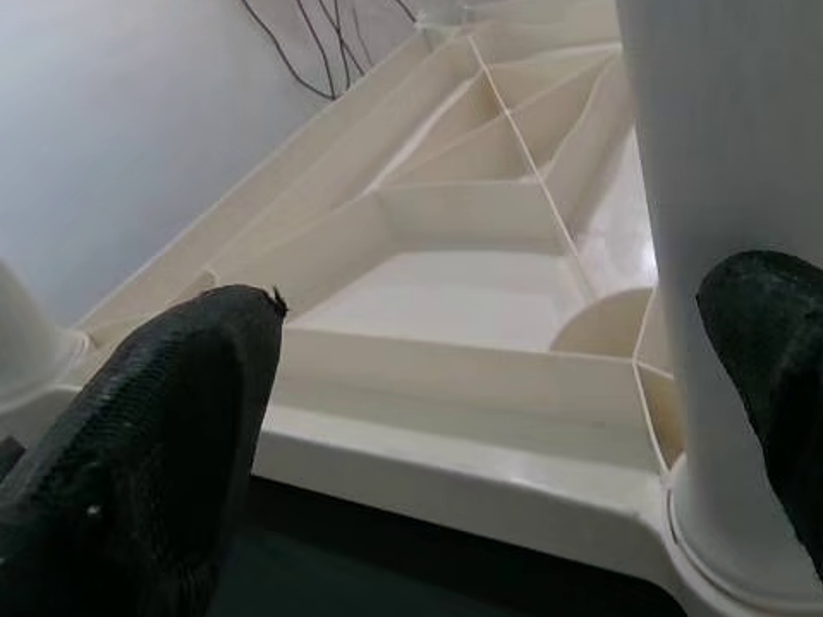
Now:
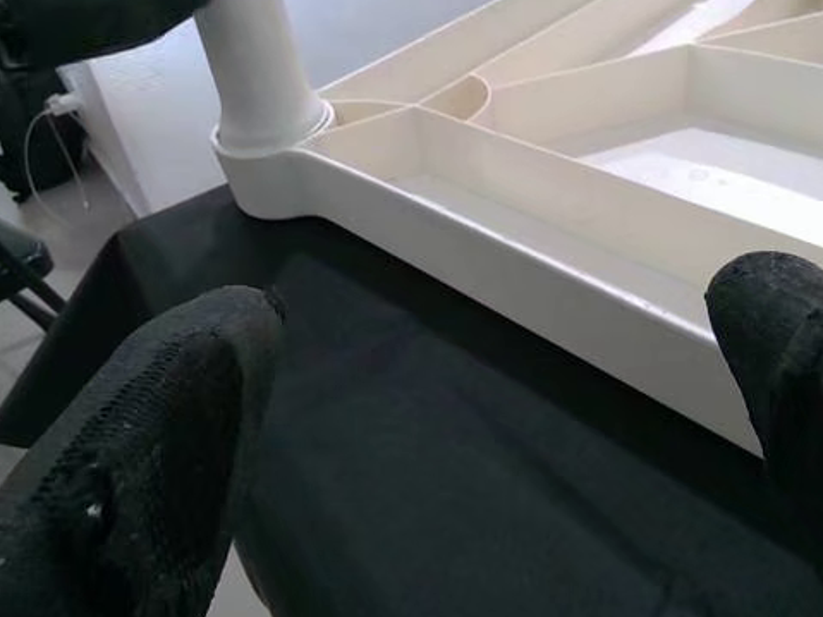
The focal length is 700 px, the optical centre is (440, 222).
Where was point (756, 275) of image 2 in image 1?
on the gripper
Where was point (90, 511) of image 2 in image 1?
on the gripper
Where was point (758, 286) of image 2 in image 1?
on the gripper
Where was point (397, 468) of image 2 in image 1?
out of view
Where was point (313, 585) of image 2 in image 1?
out of view
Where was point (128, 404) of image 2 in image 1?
on the gripper
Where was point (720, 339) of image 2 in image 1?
on the gripper
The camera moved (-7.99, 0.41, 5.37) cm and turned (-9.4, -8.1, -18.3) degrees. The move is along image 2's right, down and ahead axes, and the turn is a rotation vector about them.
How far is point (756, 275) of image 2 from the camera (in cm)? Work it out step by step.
In image 1: it moves with the camera, so can't triangulate
Depth ≈ 9.2 cm
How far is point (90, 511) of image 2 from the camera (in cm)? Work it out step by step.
In image 1: it moves with the camera, so can't triangulate
Depth ≈ 5.8 cm
